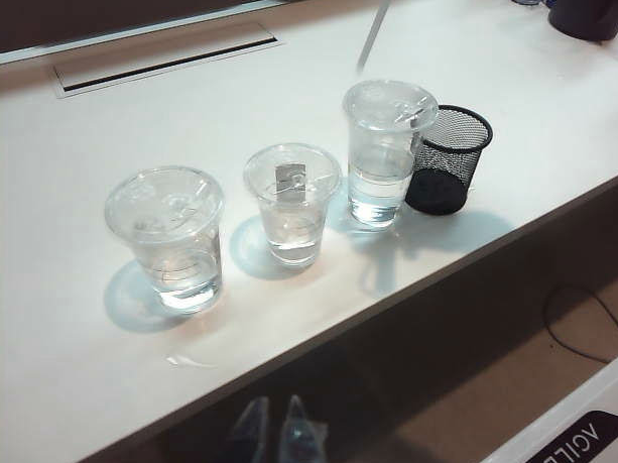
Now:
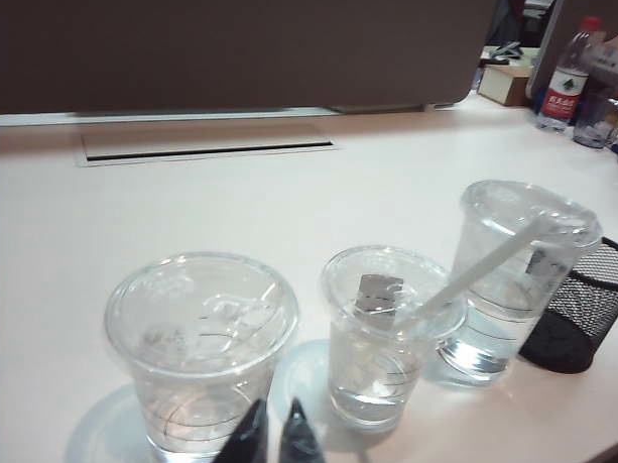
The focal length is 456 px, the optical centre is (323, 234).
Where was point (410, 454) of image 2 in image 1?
[323, 277]
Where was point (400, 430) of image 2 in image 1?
[316, 264]
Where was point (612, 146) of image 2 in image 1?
[546, 1]
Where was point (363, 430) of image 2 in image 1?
[291, 266]
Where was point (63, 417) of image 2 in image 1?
[97, 282]
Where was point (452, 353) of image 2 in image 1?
[356, 212]
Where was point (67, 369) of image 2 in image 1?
[92, 254]
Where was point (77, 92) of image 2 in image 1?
[39, 26]
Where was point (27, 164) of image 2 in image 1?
[17, 102]
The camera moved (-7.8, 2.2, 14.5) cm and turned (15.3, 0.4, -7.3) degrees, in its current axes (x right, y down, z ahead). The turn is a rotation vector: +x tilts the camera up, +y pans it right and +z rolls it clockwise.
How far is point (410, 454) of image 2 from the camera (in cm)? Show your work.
Same point in image 1: (323, 277)
Lens distortion: small
Corrected for the turn = (323, 277) rotated by (-15.3, -0.4, 7.3) degrees = (306, 405)
Disparity in x = 306 - 410 = -104 px
Pixels from centre = 306 - 323 = -17 px
Depth = (focal length * move right - pixels from centre * move ahead) / disparity = (456 * (-7.8) - (-17) * 14.5) / (-104) = (-3556.8 - (-246.5)) / (-104) = -3310.3 / (-104) = 31.8 cm
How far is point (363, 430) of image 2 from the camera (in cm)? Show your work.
Same point in image 1: (291, 266)
Lens distortion: small
Corrected for the turn = (291, 266) rotated by (-15.3, -0.4, 7.3) degrees = (274, 389)
Disparity in x = 274 - 363 = -89 px
Pixels from centre = 274 - 323 = -49 px
Depth = (focal length * move right - pixels from centre * move ahead) / disparity = (456 * (-7.8) - (-49) * 14.5) / (-89) = (-3556.8 - (-710.5)) / (-89) = -2846.3 / (-89) = 32.0 cm
